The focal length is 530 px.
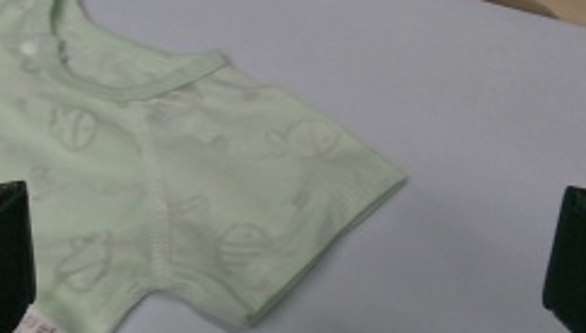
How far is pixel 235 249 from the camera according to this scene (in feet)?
0.665

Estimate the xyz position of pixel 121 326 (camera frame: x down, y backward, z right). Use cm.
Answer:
(5.9, -18.8, -6.3)

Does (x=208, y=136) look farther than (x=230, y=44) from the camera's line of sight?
No

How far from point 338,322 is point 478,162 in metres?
0.087

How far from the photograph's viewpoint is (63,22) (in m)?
0.287

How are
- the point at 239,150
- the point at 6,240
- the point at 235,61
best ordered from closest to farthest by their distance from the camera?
the point at 6,240 → the point at 239,150 → the point at 235,61

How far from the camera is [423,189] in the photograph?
0.702ft

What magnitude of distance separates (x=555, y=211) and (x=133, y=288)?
0.527 ft

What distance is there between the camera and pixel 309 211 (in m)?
0.210

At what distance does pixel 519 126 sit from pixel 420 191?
53 mm

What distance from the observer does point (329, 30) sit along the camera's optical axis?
0.268 meters

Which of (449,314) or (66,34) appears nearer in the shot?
(449,314)

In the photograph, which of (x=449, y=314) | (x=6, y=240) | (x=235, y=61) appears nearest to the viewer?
(x=6, y=240)

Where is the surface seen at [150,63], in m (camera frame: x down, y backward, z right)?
(-0.053, -0.262, -0.073)

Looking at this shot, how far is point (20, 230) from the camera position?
0.079 metres

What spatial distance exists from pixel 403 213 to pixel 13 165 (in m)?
0.175

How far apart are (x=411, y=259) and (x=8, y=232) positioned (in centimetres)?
15.2

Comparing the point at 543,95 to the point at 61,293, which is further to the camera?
the point at 543,95

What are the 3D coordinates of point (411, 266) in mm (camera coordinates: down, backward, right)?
(36, -197, 42)

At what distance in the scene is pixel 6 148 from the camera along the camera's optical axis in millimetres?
237

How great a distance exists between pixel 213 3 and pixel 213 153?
0.335 ft

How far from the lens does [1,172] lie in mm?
229

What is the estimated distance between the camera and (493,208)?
0.208 metres
